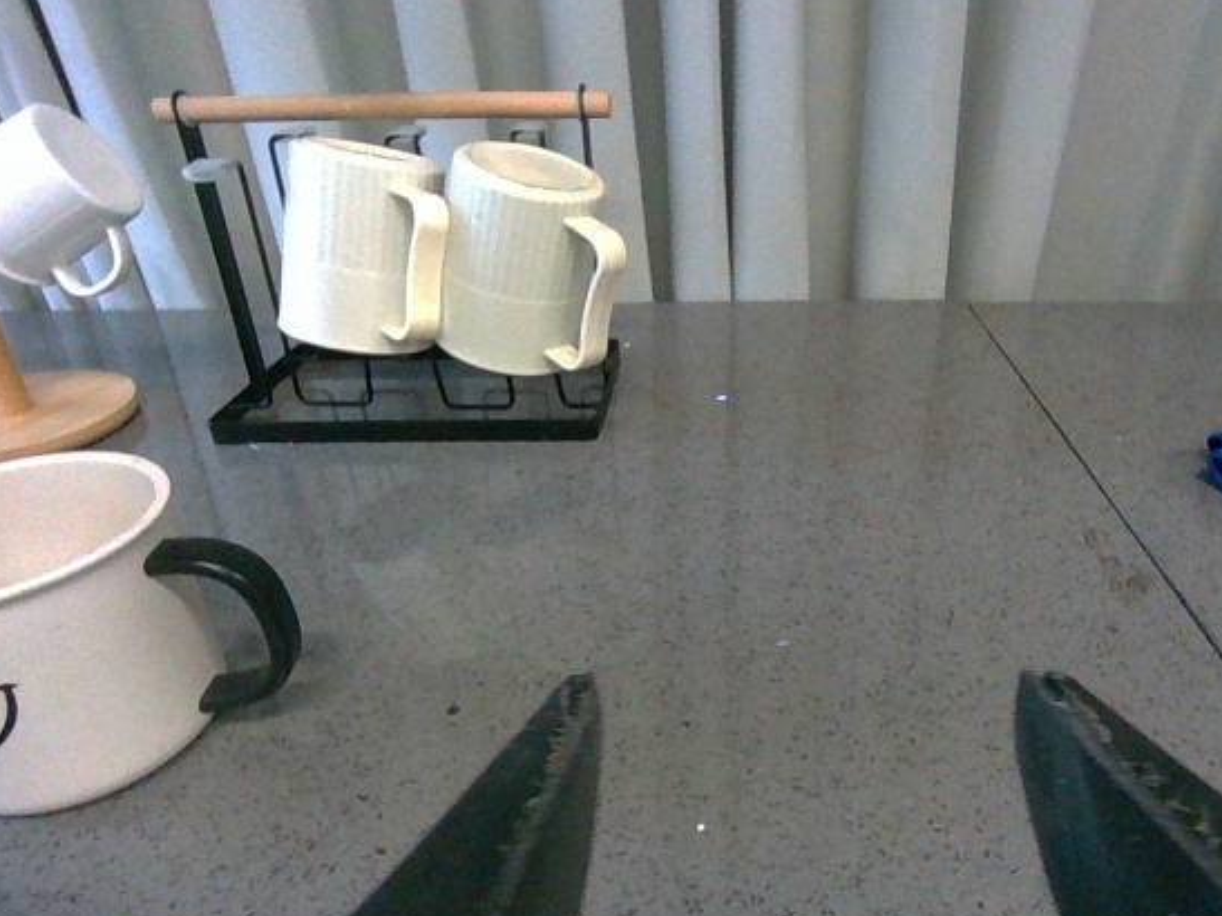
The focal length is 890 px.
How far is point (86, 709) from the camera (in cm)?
26.7
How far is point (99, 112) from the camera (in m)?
0.655
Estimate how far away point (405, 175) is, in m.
0.439
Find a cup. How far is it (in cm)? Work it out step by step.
Position in the image: (110, 673)
Endpoints: (145, 461), (145, 774)
Size in pixels = 774 - 461 = 313 px
Real size: about 10.4 cm
Distance from the camera = focal length * real size / size in pixels = 890 * 10.4 / 313 = 29.6 cm
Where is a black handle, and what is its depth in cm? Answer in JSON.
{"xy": [215, 559], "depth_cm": 27.7}
